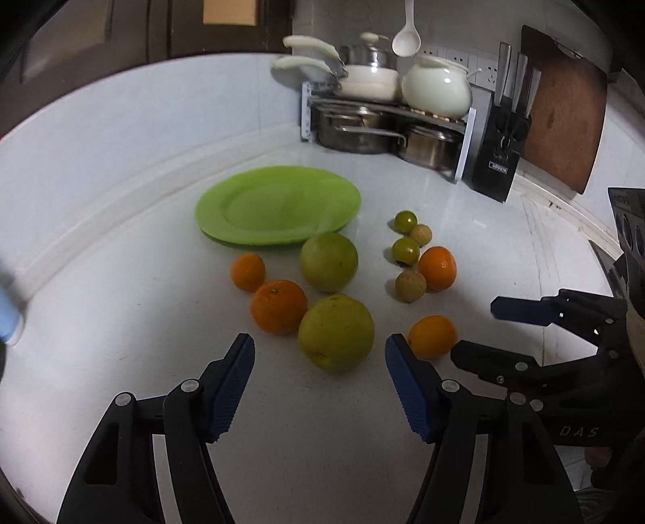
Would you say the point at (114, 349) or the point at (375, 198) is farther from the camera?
point at (375, 198)
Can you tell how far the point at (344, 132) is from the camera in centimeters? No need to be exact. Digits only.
49
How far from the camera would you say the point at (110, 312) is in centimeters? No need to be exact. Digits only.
19
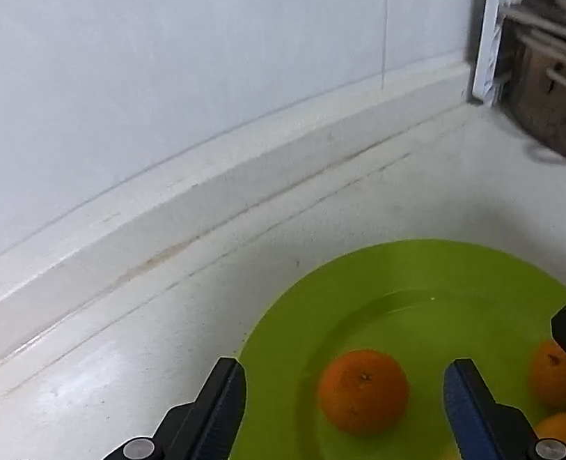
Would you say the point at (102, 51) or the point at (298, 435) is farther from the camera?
point at (102, 51)
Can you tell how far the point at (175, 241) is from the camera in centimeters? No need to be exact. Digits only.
31
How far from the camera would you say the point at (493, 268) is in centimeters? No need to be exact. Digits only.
24
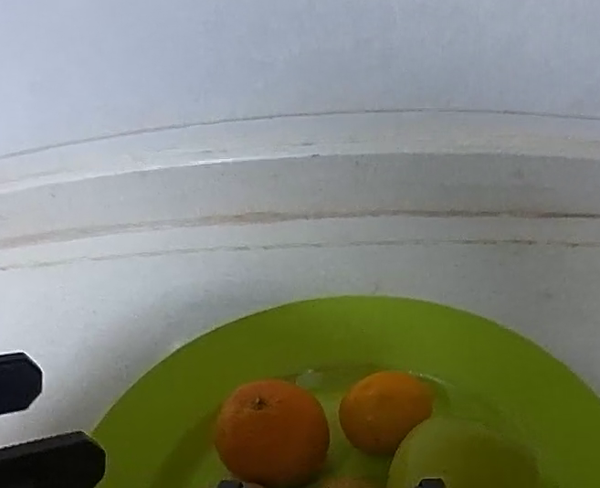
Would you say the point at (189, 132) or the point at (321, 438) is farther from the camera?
point at (189, 132)
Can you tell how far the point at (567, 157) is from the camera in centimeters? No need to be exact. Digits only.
31
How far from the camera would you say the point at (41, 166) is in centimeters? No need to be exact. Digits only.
36
